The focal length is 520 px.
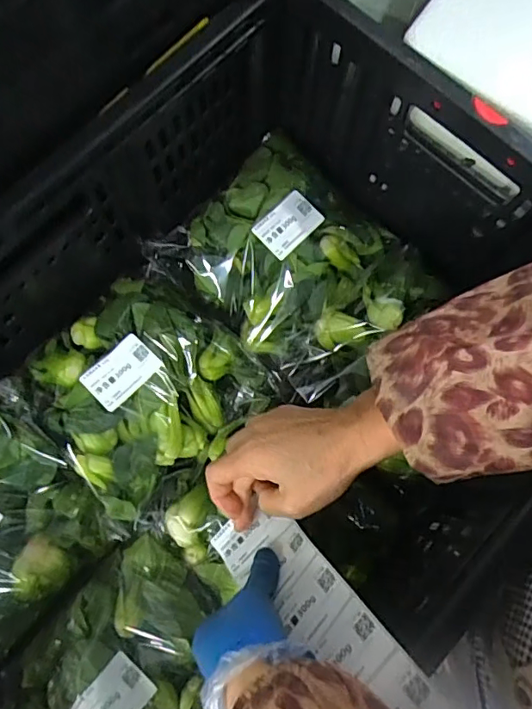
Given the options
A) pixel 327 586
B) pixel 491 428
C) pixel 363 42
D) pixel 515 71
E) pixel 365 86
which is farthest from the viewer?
pixel 515 71

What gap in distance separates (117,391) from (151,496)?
0.313 feet

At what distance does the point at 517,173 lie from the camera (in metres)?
0.382

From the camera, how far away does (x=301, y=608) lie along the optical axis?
34.2 centimetres

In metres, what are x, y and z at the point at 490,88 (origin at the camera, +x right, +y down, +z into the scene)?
(0.206, -0.245, 0.481)

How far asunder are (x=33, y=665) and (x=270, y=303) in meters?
0.360

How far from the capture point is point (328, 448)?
34.3 centimetres

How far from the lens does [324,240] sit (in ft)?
1.609

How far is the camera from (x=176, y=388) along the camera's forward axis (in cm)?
46.3

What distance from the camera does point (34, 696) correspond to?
1.296 feet

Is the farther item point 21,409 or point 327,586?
point 21,409

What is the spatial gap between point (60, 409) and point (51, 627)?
0.177 meters

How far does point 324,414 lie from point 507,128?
0.777 feet

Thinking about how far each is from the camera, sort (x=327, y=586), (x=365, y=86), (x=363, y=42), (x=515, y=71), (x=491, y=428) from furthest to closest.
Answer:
(x=515, y=71) → (x=365, y=86) → (x=363, y=42) → (x=327, y=586) → (x=491, y=428)

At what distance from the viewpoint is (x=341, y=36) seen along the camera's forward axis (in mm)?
391

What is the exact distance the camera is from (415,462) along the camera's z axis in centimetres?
30.7

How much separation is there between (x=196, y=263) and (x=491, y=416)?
30.4 centimetres

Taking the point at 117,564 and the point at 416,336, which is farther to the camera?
the point at 117,564

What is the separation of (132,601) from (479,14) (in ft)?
1.733

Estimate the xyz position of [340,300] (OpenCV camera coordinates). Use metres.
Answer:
(0.072, -0.052, 0.506)

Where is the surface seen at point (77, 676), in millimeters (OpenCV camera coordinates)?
(-141, 241, 391)

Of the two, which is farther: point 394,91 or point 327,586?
point 394,91

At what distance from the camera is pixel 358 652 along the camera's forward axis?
0.299 metres
